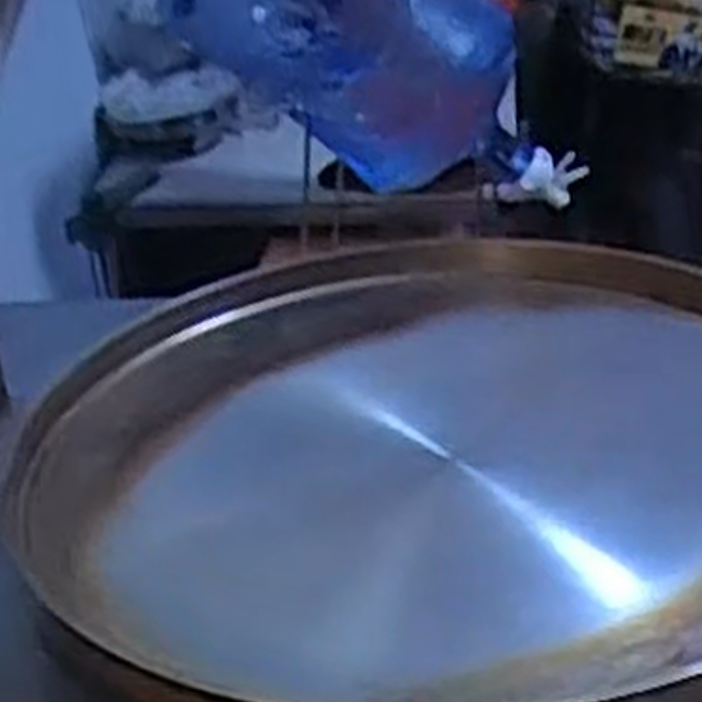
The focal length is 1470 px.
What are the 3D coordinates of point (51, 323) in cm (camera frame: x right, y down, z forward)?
(-24.4, -2.1, 123.2)

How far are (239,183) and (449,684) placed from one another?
122.7 cm

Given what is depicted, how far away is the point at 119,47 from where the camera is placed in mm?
2045

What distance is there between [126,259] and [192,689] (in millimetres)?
1305

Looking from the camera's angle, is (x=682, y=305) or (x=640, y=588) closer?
(x=640, y=588)

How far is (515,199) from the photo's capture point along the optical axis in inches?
75.25

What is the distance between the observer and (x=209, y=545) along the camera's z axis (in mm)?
914

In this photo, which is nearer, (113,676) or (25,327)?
(113,676)

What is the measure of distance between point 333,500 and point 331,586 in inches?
3.32

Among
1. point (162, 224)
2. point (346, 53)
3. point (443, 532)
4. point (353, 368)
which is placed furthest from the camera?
point (162, 224)

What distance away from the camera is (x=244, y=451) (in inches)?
38.93

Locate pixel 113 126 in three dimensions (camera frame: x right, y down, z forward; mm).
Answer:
(-322, -304, 2079)

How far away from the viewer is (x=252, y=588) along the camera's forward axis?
2.886 feet

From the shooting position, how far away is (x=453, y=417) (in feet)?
3.299

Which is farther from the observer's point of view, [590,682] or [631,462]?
[631,462]

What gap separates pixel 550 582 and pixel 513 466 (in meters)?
0.114

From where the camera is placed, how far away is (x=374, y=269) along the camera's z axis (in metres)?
1.168

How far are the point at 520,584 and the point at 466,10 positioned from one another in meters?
0.980

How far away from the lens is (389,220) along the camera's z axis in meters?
1.991

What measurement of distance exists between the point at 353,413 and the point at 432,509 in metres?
0.090

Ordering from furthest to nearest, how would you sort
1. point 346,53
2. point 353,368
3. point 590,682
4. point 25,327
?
point 346,53 → point 25,327 → point 353,368 → point 590,682

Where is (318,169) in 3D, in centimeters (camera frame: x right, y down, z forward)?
(-4.1, -23.4, 194.9)

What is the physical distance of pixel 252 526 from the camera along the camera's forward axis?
36.85 inches
